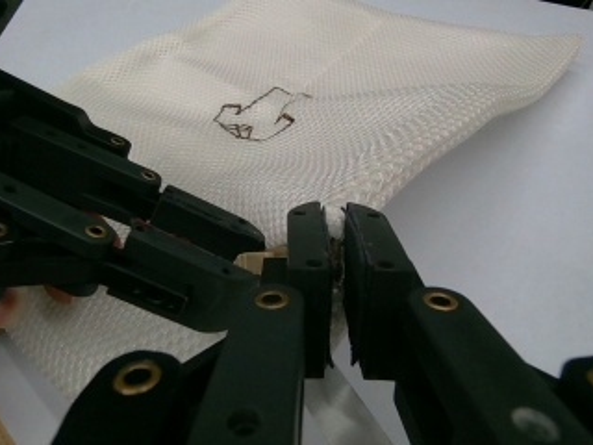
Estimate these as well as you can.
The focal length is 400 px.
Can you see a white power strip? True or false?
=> false
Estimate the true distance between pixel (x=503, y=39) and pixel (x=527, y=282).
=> about 8.9 inches
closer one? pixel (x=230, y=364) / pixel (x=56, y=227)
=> pixel (x=230, y=364)
